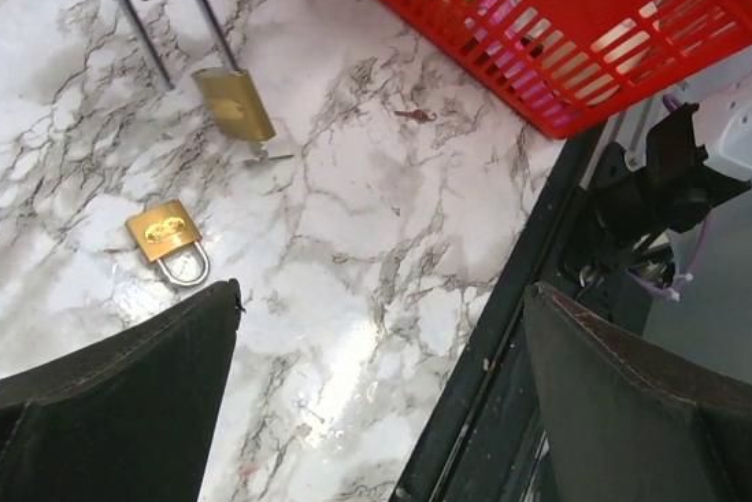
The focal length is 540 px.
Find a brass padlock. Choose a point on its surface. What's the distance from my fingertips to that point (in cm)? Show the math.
Where the fingertips would meet: at (380, 295), depth ≈ 14.9 cm
Brass padlock: at (163, 228), depth ≈ 34.5 cm
Forward = object depth − fingertip depth = 34.5 − 14.9 = 19.6 cm
Right of the fingertips ≈ -14.8 cm
Down from the fingertips ≈ -1.8 cm
Distance = √(forward² + right² + down²) = √(19.6² + (-14.8)² + (-1.8)²) = 24.6 cm
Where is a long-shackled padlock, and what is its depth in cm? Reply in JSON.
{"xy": [228, 89], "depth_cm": 33.3}
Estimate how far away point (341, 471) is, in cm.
35.3
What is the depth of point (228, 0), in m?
0.445
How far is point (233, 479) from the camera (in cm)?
32.2
